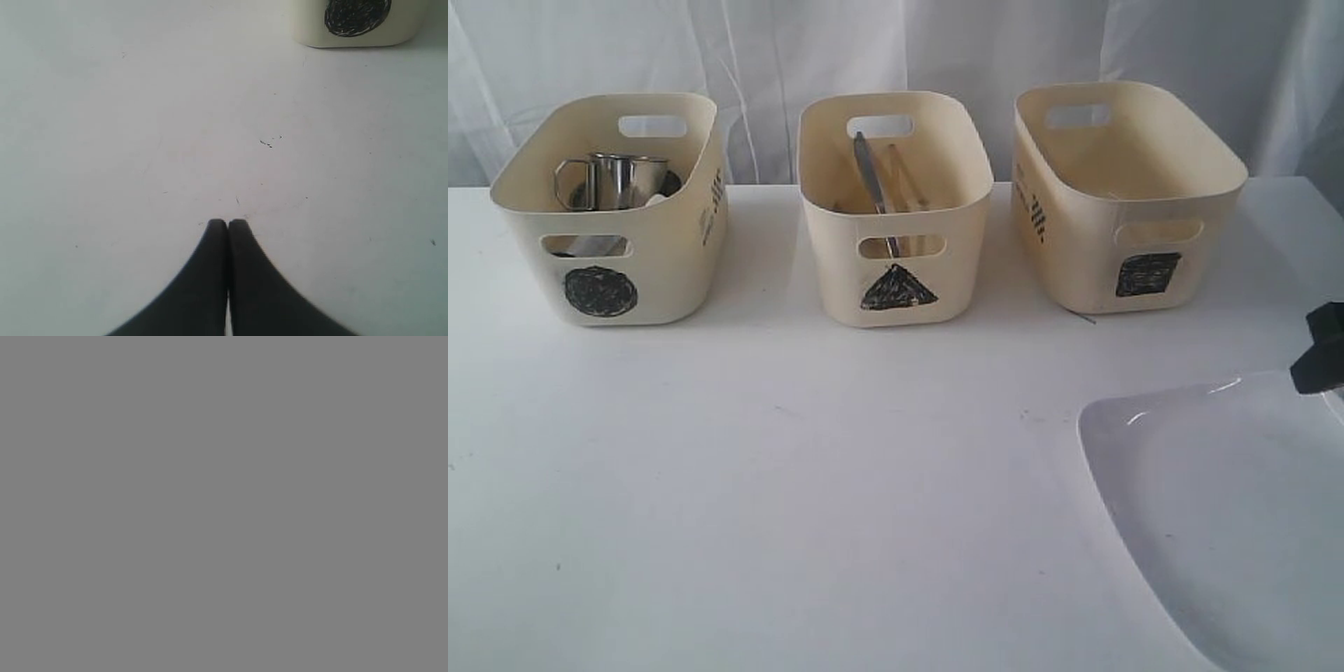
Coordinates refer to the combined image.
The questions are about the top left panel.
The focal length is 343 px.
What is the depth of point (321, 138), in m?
0.322
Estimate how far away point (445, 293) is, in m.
0.216
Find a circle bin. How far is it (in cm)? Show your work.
Location: (357, 21)
Edge pixels: (293, 23), (421, 23)
Size in pixels = 421 - 293 = 128 px
Actual size ≈ 14.5 cm
Depth = focal length × actual size / size in pixels = 343 × 14.5 / 128 = 38.9 cm
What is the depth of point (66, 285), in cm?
24.3
